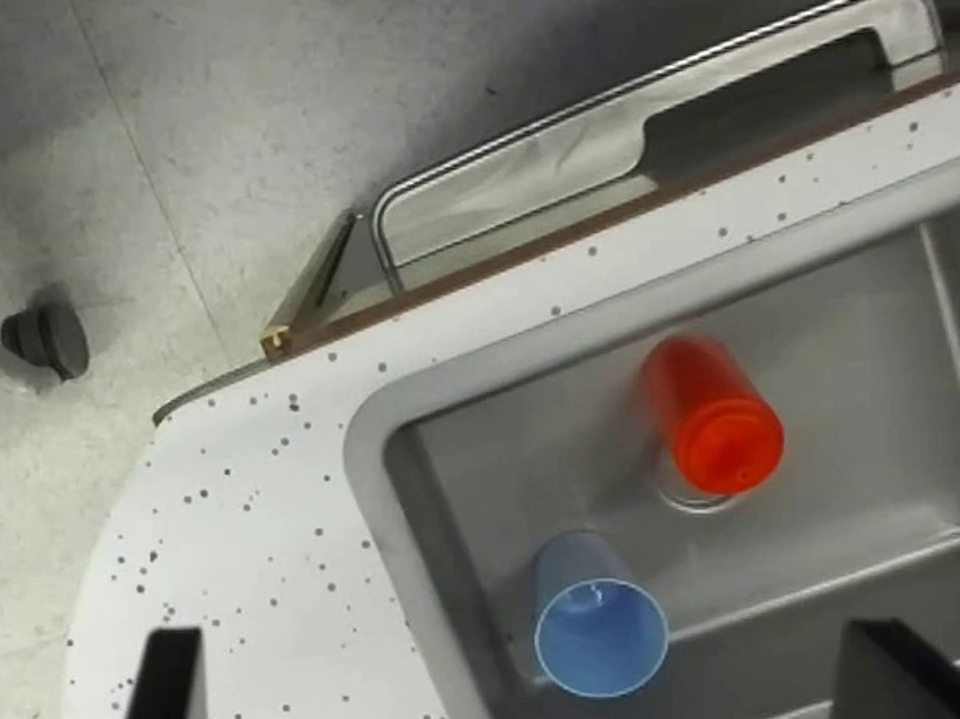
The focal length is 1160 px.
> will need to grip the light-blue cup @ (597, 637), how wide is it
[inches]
2.0in.
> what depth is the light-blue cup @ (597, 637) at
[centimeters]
45.2cm.
